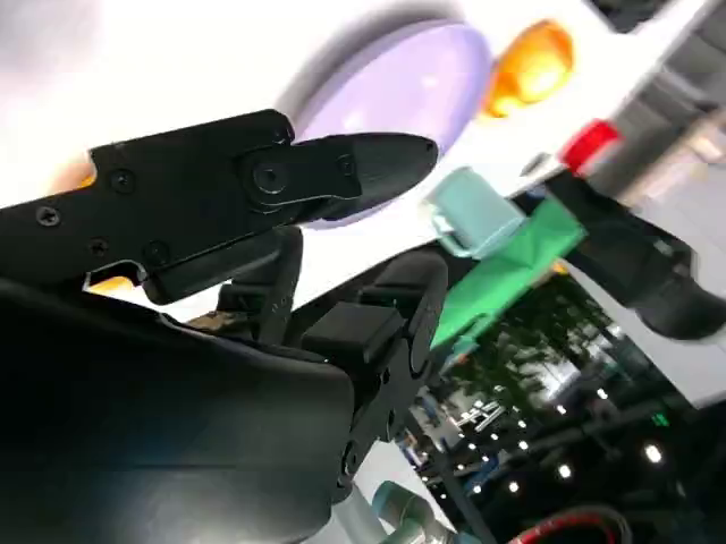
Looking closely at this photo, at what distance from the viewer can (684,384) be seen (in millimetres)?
2518

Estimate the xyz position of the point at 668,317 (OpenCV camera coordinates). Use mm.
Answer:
(972, 133, 1400)

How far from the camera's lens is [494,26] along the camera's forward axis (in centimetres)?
34.5

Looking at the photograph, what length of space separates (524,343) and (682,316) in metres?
2.931

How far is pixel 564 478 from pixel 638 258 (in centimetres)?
365.6

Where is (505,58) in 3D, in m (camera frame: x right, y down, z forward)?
(0.124, -0.191, 0.386)

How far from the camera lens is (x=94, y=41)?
0.176 metres

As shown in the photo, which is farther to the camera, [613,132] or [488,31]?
[613,132]

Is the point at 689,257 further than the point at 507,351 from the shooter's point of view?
No

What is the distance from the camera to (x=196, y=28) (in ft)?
0.646

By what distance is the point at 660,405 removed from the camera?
389.5 centimetres

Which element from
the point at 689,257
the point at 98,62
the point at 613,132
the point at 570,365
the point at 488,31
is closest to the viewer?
the point at 98,62

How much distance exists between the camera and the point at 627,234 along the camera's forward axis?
56.04 inches

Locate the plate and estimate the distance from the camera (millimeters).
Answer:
[397, 95], 323 millimeters

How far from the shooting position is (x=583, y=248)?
1.460 m

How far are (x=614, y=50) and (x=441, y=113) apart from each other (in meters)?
0.324

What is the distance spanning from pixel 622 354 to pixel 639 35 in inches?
162.67

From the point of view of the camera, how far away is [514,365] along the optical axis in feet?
13.987
